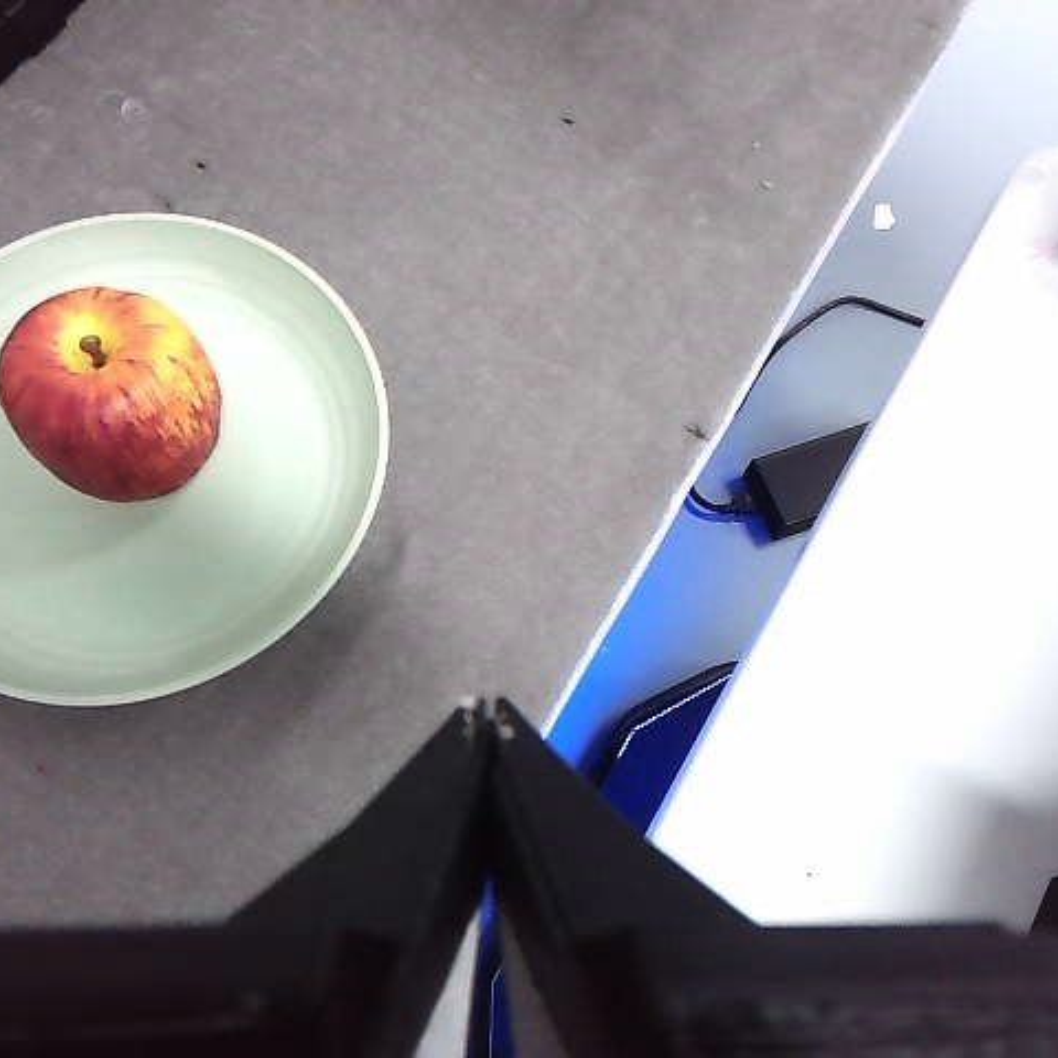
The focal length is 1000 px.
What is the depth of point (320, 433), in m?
0.399
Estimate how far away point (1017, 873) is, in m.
0.352
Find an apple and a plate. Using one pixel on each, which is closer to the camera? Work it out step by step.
Apple: pixel (111, 393), depth ≈ 33.5 cm
Plate: pixel (27, 596), depth ≈ 37.7 cm
Comparison: 33.5 < 37.7
Closer to the camera: apple
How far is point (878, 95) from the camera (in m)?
0.462
